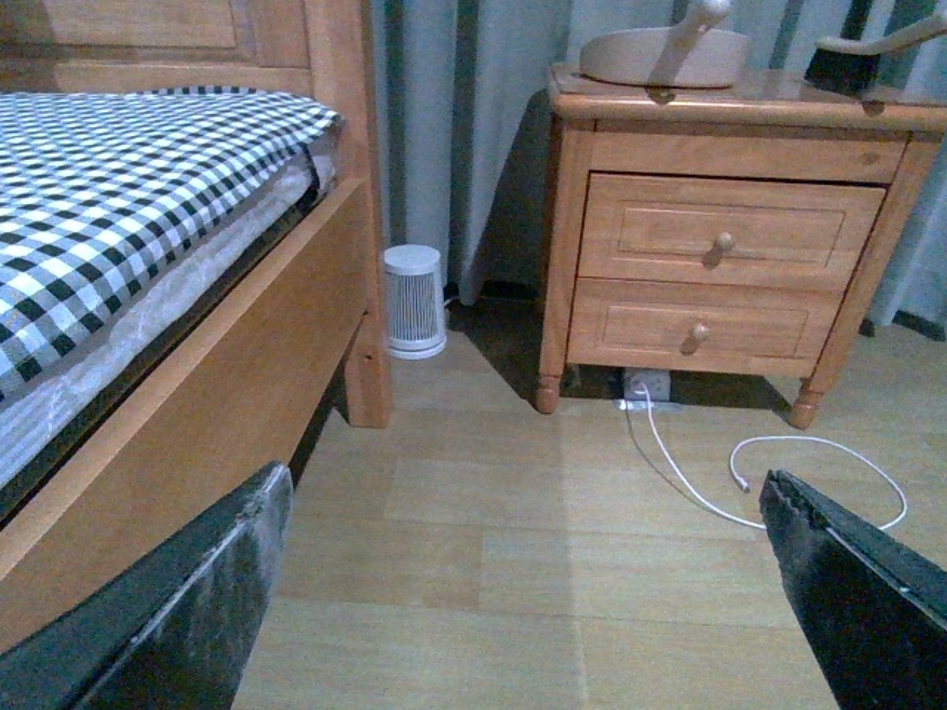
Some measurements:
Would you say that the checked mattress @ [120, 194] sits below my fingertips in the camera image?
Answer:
No.
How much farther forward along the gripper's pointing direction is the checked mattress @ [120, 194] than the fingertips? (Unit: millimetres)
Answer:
It's 291 millimetres.
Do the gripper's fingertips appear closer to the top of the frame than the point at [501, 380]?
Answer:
No.
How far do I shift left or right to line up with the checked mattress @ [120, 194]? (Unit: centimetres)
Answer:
From here, 22.8 centimetres left.
